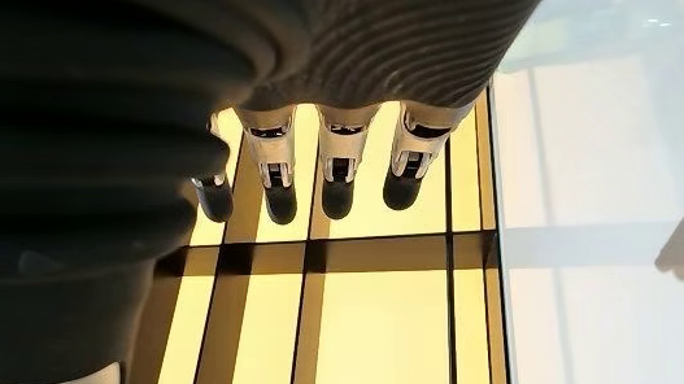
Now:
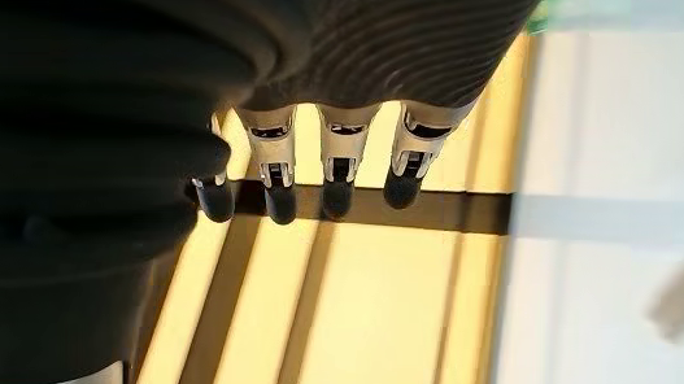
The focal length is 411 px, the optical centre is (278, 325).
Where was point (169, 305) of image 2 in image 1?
[164, 373]
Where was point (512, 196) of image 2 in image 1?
[494, 227]
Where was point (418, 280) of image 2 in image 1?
[414, 320]
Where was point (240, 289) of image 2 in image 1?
[235, 349]
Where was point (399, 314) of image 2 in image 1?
[400, 357]
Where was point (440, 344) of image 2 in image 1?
[448, 383]
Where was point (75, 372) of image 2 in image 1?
on the gripper
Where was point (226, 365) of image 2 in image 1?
out of view
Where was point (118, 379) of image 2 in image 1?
on the gripper
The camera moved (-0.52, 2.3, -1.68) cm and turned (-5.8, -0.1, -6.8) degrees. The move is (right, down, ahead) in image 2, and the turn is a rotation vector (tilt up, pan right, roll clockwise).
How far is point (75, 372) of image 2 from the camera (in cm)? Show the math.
Match in image 1: it moves with the camera, so can't triangulate
Depth by eye: about 6.4 cm
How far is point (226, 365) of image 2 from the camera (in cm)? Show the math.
Match in image 1: out of view, so can't triangulate
Depth by eye: about 71.4 cm
